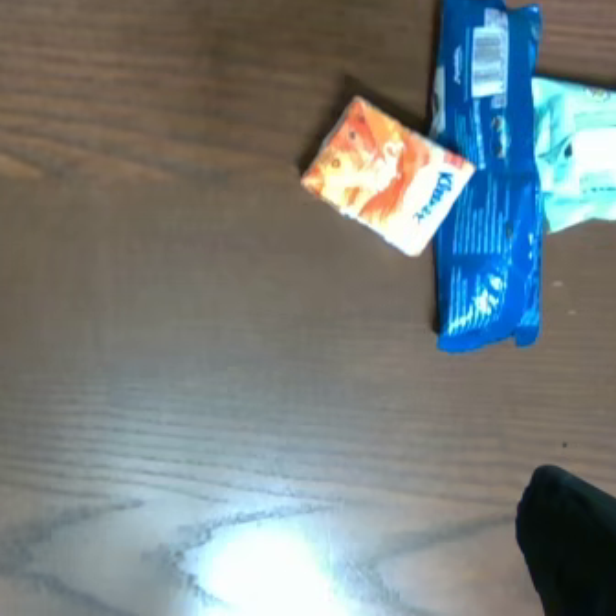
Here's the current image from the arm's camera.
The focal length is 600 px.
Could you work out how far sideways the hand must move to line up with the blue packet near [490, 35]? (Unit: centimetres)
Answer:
13.0 cm to the right.
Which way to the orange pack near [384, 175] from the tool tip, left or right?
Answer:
Right.
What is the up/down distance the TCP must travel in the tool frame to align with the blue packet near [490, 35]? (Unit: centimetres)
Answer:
5.5 cm up.
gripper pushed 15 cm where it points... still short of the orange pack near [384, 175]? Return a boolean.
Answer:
True
